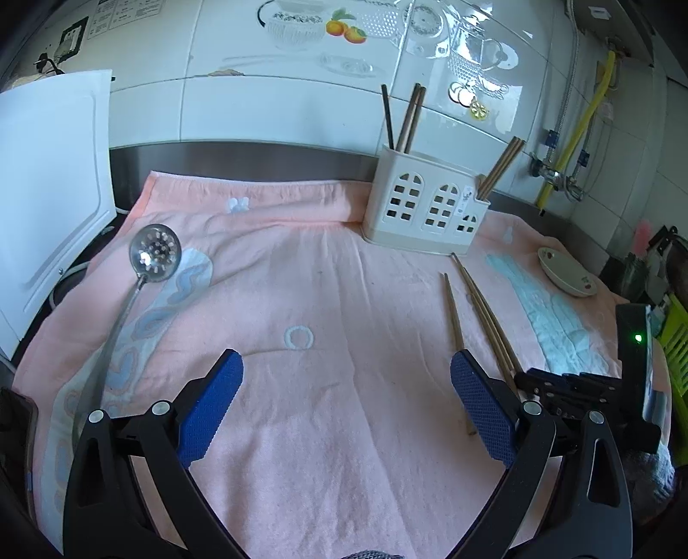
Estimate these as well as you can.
### Is the surface at (566, 325) nearer to the camera than the surface at (531, 246), or the other way round?
The surface at (566, 325).

### From the viewpoint of this shot, is the surface at (290, 220) under 50 centimetres away? True or false?
True.

### Which of the surface at (195, 211) and the surface at (146, 290) is the camera farther from?
The surface at (195, 211).

### Distance of the surface at (413, 60) from the lens? No need to be exact.
31 centimetres.

### Along the viewing direction, how far away is the surface at (432, 81)? No need to be exact.
34 centimetres.

### What distance separates the surface at (195, 211) from the surface at (290, 220)? No need to be exact.
15 centimetres.

### If you stretched a string from the surface at (146, 290) straight to the surface at (413, 60), how long would it be? No need to be exact.
49 centimetres.

### distance the surface at (432, 81) and the surface at (566, 325)
No need to be exact.
47 centimetres.

